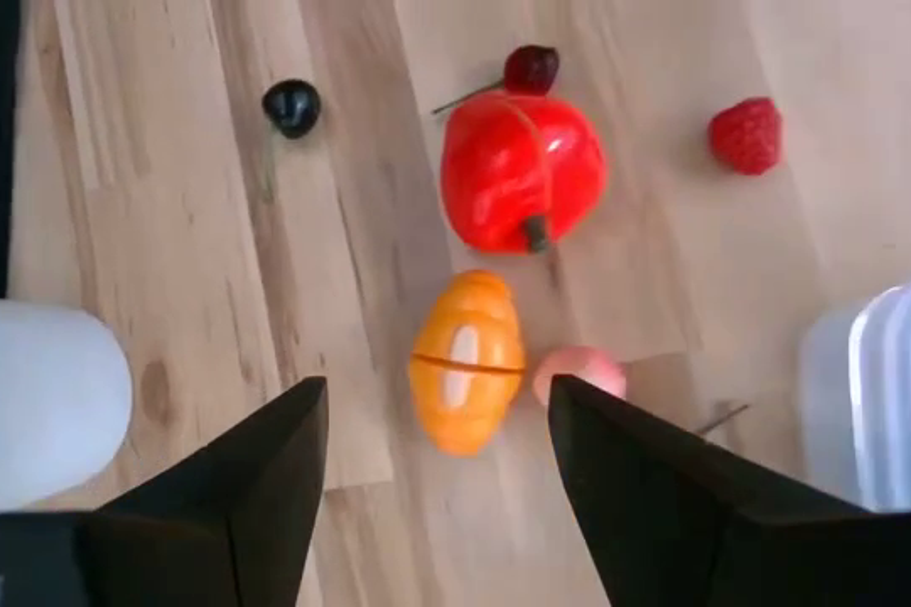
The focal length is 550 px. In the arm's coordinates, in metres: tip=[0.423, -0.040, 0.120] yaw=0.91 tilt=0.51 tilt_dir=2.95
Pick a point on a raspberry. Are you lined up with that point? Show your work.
Raspberry: at (746, 135)
Spot straight below the gripper: (487, 377)
Offset right in the picture ≈ 0.093 m
Offset up in the picture ≈ 0.086 m
Picture right, in the arm's axes = (cos(yaw), sin(yaw)) = (cos(0.91), sin(0.91)) = (0.614, 0.790)
Picture up, in the arm's axes = (-sin(yaw), cos(yaw)) = (-0.790, 0.614)
Move = offset right × picture right + offset up × picture up = 0.093 × (0.614, 0.790) + 0.086 × (-0.790, 0.614) = (-0.011, 0.126) m
Goal = tip + move = (0.423, -0.040) + (-0.011, 0.126) = (0.412, 0.086) m
Length of the move = √((-0.011)² + 0.126²) = 0.126 m
Lined up (within 0.02 m)? 0.126 ≥ 0.02, so no
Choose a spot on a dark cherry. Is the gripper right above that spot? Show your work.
Dark cherry: at (530, 68)
Spot straight below the gripper: (487, 377)
Offset right in the picture ≈ 0.018 m
Offset up in the picture ≈ 0.119 m
Picture right, in the arm's axes = (cos(yaw), sin(yaw)) = (cos(0.91), sin(0.91)) = (0.614, 0.790)
Picture up, in the arm's axes = (-sin(yaw), cos(yaw)) = (-0.790, 0.614)
Move = offset right × picture right + offset up × picture up = 0.018 × (0.614, 0.790) + 0.119 × (-0.790, 0.614) = (-0.083, 0.087) m
Goal = tip + move = (0.423, -0.040) + (-0.083, 0.087) = (0.340, 0.047) m
Length of the move = √((-0.083)² + 0.087²) = 0.120 m
Lined up (within 0.02 m)? 0.120 ≥ 0.02, so no
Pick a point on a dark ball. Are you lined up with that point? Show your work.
Dark ball: at (291, 107)
Spot straight below the gripper: (487, 377)
Offset right in the picture ≈ -0.082 m
Offset up in the picture ≈ 0.114 m
Picture right, in the arm's axes = (cos(yaw), sin(yaw)) = (cos(0.91), sin(0.91)) = (0.614, 0.790)
Picture up, in the arm's axes = (-sin(yaw), cos(yaw)) = (-0.790, 0.614)
Move = offset right × picture right + offset up × picture up = -0.082 × (0.614, 0.790) + 0.114 × (-0.790, 0.614) = (-0.140, 0.005) m
Goal = tip + move = (0.423, -0.040) + (-0.140, 0.005) = (0.283, -0.035) m
Length of the move = √((-0.140)² + 0.005²) = 0.140 m
Lined up (within 0.02 m)? 0.140 ≥ 0.02, so no
